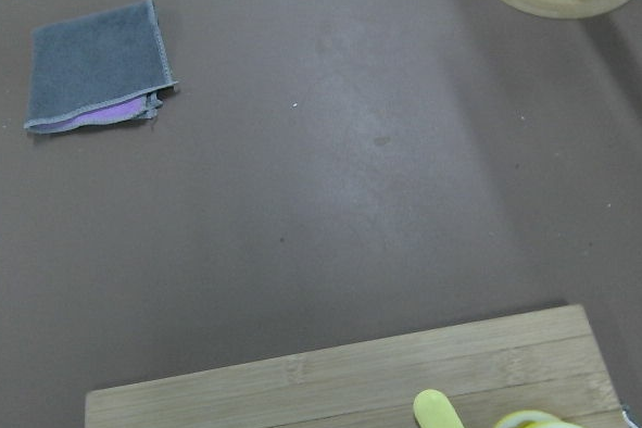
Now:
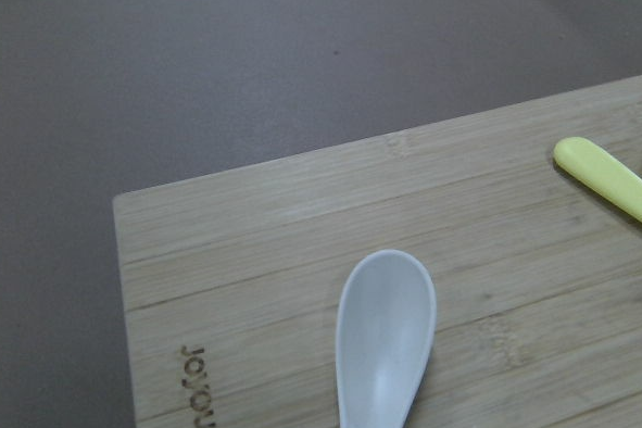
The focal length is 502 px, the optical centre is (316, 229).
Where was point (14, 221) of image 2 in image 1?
[30, 390]
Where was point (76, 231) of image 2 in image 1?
[67, 406]
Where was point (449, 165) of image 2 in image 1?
[329, 398]
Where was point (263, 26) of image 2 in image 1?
[228, 202]
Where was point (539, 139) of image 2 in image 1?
[411, 379]
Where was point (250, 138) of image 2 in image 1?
[196, 331]
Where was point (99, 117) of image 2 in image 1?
[92, 297]
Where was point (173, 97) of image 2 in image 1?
[146, 280]
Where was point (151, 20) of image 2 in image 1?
[141, 188]
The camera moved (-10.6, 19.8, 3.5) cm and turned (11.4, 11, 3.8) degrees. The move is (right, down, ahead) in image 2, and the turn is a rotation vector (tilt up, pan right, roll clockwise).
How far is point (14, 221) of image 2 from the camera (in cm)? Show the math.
In image 1: (30, 390)
Lens distortion: small
Without the rotation = (30, 390) rotated by (-11.4, -11, -3.8) degrees = (-138, 574)
Parallax in y = 574 - 221 = 353 px
Pixels from centre = 574 - 229 = 345 px
Depth = (focal length · move down - pixels from centre · move ahead) / parallax = (502 · 19.8 - 345 · 3.5) / 353 = (9939.6 - 1207.5) / 353 = 8732.1 / 353 = 24.7 cm
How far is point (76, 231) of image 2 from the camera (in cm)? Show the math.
In image 1: (67, 406)
Lens distortion: small
Without the rotation = (67, 406) rotated by (-11.4, -11, -3.8) degrees = (-86, 588)
Parallax in y = 588 - 231 = 357 px
Pixels from centre = 588 - 229 = 359 px
Depth = (focal length · move down - pixels from centre · move ahead) / parallax = (502 · 19.8 - 359 · 3.5) / 357 = (9939.6 - 1256.5) / 357 = 8683.1 / 357 = 24.3 cm
